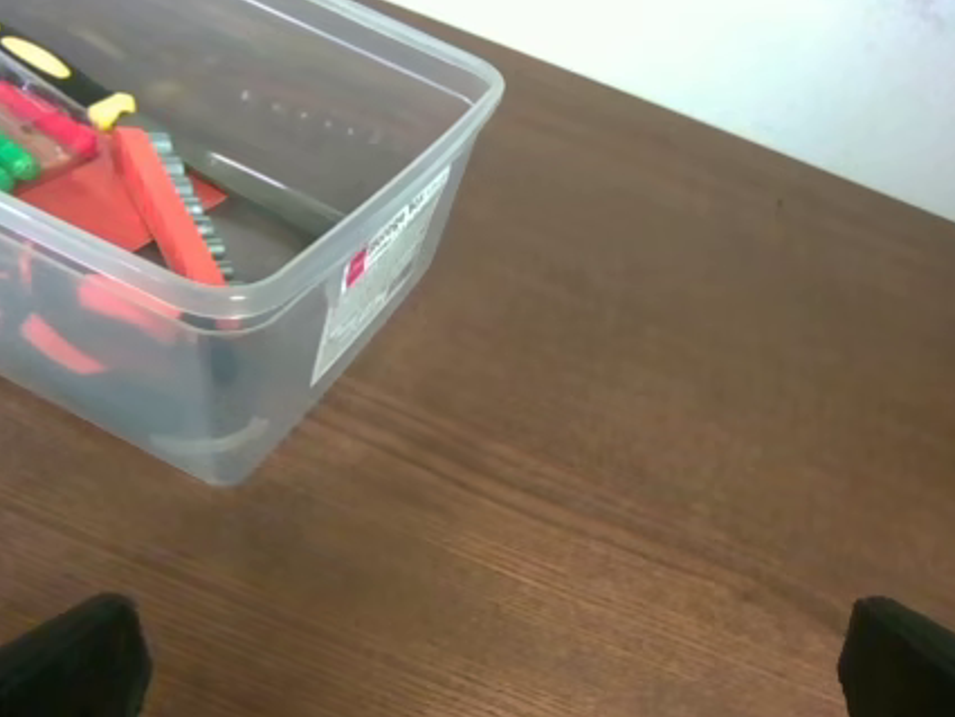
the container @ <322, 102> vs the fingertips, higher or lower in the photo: higher
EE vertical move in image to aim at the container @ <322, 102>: up
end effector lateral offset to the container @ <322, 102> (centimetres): left 8.0
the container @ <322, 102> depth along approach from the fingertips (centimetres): 28.3
